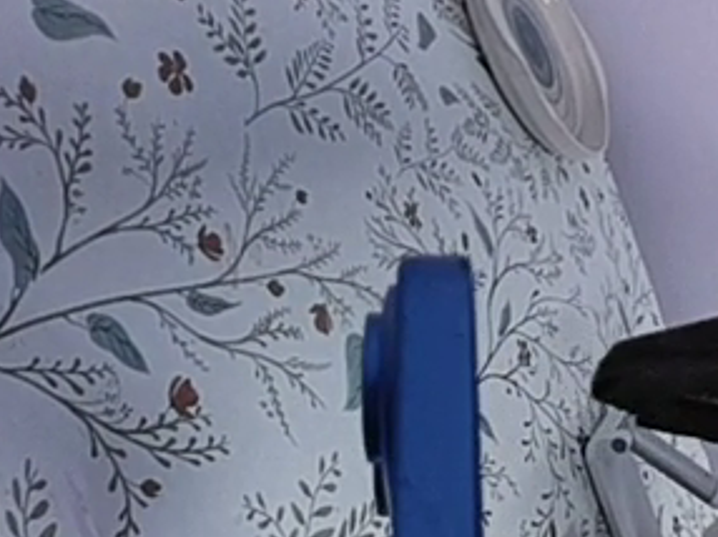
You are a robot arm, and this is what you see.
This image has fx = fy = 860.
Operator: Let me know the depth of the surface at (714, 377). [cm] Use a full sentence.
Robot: In camera coordinates, the surface at (714, 377) has a depth of 12.3 centimeters.
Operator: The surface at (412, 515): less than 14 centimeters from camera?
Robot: yes
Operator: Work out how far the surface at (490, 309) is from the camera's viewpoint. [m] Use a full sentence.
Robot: The distance between the lens and the surface at (490, 309) is 0.422 meters.
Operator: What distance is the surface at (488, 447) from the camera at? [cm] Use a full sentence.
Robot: The surface at (488, 447) lies at roughly 37.5 centimeters from the camera.
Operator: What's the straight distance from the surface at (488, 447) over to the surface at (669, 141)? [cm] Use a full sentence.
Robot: The surface at (488, 447) and the surface at (669, 141) sit about 44.6 centimeters from each other.
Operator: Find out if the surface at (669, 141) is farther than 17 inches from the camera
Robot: yes
